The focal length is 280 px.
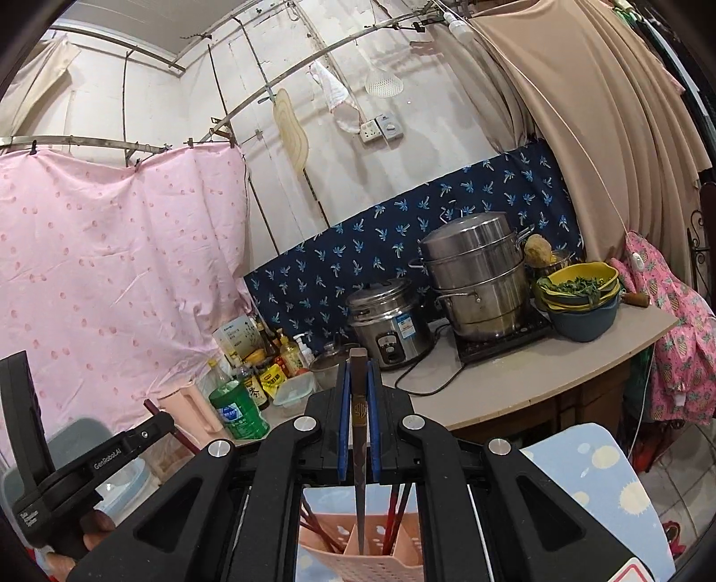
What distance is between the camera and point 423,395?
0.670 meters

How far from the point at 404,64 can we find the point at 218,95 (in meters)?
1.038

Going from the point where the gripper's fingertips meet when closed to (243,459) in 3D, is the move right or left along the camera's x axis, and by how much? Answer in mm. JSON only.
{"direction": "left", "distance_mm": 35}

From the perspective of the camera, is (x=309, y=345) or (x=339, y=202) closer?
(x=339, y=202)

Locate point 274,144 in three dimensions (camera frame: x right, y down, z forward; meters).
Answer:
(-0.414, -0.756, 1.142)

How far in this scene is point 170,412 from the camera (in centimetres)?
56.0

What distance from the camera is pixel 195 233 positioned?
0.961m

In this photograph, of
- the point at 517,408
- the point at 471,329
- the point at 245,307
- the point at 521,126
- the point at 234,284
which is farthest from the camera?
the point at 245,307

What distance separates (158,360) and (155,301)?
202 millimetres

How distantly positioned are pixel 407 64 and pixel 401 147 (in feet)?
1.503

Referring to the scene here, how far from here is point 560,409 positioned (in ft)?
1.902

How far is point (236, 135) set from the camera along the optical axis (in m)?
1.159

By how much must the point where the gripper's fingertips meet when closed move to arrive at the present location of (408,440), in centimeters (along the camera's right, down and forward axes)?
(1.3, 0.2, -6.0)

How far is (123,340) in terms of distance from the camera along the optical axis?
1.930 feet

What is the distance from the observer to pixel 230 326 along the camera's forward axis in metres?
1.106

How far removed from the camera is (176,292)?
0.883 metres

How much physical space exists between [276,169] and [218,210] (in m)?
0.336

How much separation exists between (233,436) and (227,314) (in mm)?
570

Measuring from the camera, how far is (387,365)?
86.2 cm

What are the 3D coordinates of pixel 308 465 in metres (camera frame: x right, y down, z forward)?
(-0.014, 0.044, 0.063)

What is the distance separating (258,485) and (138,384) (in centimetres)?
87.5

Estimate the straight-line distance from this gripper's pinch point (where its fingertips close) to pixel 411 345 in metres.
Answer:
0.744

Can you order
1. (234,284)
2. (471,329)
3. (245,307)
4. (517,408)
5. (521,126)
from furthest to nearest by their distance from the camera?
(245,307) > (234,284) > (521,126) > (471,329) > (517,408)

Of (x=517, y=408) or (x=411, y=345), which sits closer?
(x=517, y=408)

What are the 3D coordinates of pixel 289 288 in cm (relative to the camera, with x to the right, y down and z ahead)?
(-31.3, -5.7, 120.6)

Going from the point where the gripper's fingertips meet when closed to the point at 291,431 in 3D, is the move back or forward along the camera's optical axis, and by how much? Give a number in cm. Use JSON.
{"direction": "back", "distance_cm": 5.8}

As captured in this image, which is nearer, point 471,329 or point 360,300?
point 471,329
